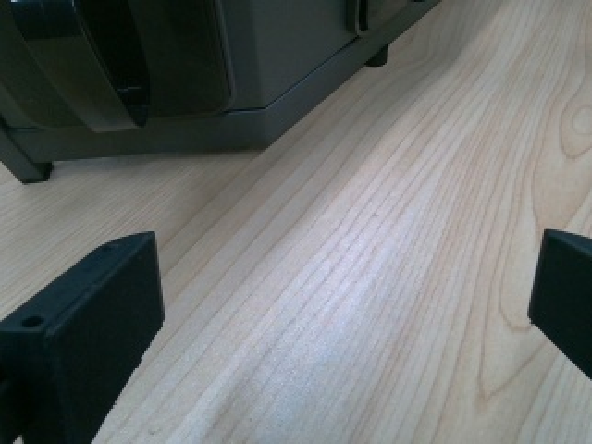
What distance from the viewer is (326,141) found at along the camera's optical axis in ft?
0.52

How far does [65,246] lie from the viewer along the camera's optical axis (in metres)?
0.13

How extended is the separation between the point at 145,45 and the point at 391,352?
0.348 feet

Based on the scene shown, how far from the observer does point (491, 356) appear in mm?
105

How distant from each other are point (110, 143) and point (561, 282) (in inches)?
5.29

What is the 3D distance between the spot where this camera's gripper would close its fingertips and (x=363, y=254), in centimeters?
1.5

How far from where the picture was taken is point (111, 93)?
94mm

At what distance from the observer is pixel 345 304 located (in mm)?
115

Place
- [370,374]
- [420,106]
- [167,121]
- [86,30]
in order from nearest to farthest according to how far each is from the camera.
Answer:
[86,30]
[370,374]
[167,121]
[420,106]

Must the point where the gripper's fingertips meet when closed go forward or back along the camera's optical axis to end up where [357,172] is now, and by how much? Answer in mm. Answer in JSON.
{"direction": "forward", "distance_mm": 33}

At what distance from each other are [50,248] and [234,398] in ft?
0.26

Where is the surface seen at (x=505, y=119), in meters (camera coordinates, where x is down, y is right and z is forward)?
(-0.042, 0.086, 0.162)

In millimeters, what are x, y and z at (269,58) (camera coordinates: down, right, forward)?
(-50, -8, 122)

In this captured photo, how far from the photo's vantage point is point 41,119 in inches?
4.64

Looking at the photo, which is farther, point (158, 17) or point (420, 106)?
point (420, 106)

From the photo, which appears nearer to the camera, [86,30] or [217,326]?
[86,30]

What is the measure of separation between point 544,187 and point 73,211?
16.5cm

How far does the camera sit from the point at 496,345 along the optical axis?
0.11 metres

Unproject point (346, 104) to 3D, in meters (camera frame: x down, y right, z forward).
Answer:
(-0.050, 0.022, 0.172)

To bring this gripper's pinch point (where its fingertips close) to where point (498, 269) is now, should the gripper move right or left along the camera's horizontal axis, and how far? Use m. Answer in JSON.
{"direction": "right", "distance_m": 0.050}

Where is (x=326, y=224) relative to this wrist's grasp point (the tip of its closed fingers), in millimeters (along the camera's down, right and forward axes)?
(-7, -1, 19)

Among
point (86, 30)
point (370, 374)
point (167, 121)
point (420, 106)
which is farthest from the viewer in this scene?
point (420, 106)

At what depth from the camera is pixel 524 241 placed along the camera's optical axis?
12.6 centimetres

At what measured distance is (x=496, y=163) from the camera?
5.80 inches

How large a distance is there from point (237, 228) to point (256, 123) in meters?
0.04

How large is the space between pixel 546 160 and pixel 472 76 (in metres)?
0.06

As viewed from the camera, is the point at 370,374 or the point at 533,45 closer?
the point at 370,374
